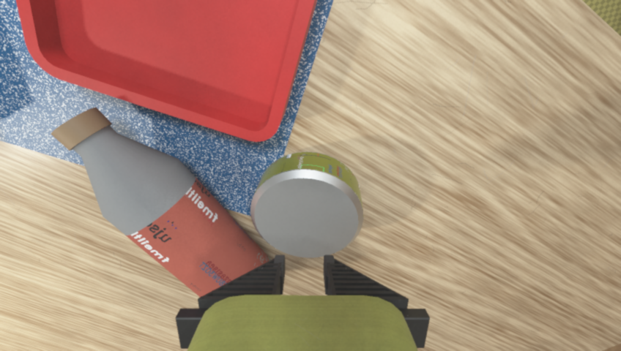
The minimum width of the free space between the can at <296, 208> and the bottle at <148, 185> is 1.7 centimeters.
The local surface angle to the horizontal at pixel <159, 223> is 30 degrees.
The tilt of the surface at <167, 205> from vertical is 39 degrees.
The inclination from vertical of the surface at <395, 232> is 90 degrees.
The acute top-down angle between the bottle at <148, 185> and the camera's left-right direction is 59 degrees.
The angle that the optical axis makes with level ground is 58 degrees.
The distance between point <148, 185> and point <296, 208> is 9.9 centimeters.
